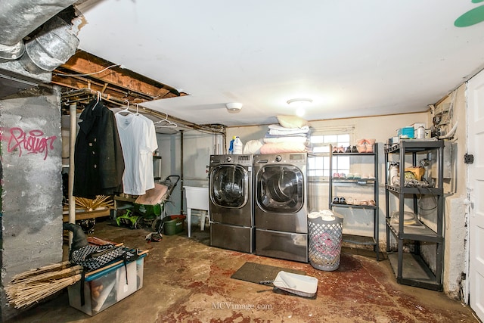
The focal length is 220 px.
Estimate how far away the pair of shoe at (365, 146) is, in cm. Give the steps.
Opposite edges: (356, 145), (374, 145)
Actual size across the line of sight ≈ 27.6 cm
Size in pixels = 374 − 356 = 18 px
Depth = focal length × actual size ÷ size in pixels = 220 × 27.6 ÷ 18 = 337.3 cm
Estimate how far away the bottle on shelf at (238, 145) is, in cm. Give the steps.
Opposite edges: (238, 136), (237, 154)
Actual size across the line of sight ≈ 30.0 cm
Size in pixels = √((238 − 237)² + (154 − 136)²) = 18 px
Depth = focal length × actual size ÷ size in pixels = 220 × 30.0 ÷ 18 = 366.7 cm
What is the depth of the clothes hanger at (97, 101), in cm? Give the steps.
Opposite edges: (98, 91), (93, 110)
Actual size across the line of sight ≈ 18.9 cm
Size in pixels = √((98 − 93)² + (110 − 91)²) = 20 px
Depth = focal length × actual size ÷ size in pixels = 220 × 18.9 ÷ 20 = 207.9 cm
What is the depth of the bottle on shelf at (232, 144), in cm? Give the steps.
Opposite edges: (233, 136), (230, 154)
Actual size across the line of sight ≈ 31.0 cm
Size in pixels = √((233 − 230)² + (154 − 136)²) = 18 px
Depth = focal length × actual size ÷ size in pixels = 220 × 31.0 ÷ 18 = 378.9 cm
